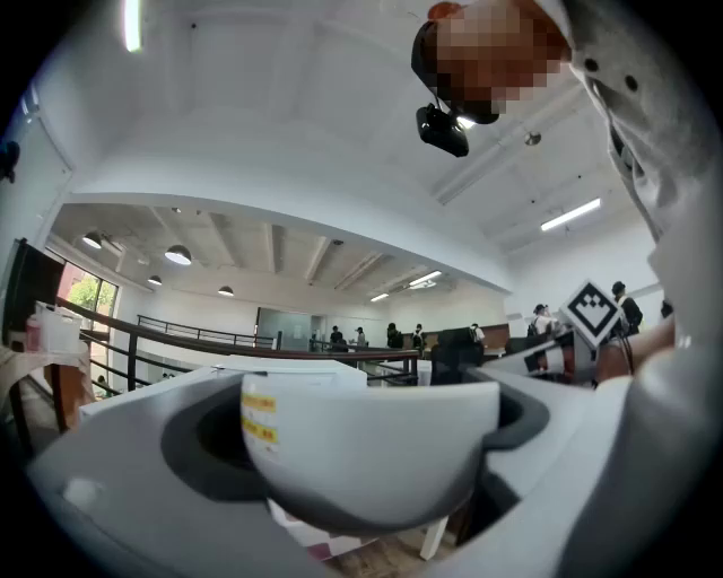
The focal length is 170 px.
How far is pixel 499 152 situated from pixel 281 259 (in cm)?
553.2

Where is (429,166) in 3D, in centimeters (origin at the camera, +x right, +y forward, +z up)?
(103.3, 222.3, 191.0)

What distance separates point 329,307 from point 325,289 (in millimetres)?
651

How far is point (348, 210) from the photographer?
5.660ft

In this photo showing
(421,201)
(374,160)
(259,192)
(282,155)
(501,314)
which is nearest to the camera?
(259,192)

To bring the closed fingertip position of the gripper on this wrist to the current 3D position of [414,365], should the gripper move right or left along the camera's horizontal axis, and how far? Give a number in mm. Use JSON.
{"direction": "right", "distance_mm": 497}

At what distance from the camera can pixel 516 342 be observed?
1.023 meters

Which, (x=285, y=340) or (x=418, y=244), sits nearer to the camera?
(x=418, y=244)

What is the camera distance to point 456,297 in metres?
4.810

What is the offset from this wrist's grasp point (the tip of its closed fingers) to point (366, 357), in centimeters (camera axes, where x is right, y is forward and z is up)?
(1.9, 127.0, -52.4)

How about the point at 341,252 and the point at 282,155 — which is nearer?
the point at 282,155

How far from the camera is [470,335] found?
1.321 meters

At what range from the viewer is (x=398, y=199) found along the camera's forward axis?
2.162 m

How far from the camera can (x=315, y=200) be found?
1570mm

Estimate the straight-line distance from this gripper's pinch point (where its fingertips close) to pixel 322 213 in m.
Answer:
1.708

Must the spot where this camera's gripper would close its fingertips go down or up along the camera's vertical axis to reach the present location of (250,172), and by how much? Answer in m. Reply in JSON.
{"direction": "up", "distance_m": 1.210}

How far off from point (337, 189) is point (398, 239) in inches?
35.77

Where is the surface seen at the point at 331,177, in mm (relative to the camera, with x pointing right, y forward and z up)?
(-362, 1732, 1273)

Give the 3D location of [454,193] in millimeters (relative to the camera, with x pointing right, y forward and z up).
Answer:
(1511, 2415, 1584)

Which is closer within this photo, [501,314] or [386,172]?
[386,172]

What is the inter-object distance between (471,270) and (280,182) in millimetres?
2994

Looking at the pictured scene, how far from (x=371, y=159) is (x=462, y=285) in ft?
14.227

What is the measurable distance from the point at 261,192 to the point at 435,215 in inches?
95.27

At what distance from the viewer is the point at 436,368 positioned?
4.627 feet

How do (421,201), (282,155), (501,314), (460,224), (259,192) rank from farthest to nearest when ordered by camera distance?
(501,314), (460,224), (421,201), (282,155), (259,192)

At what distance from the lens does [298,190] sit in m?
1.508

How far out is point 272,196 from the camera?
1.367 meters
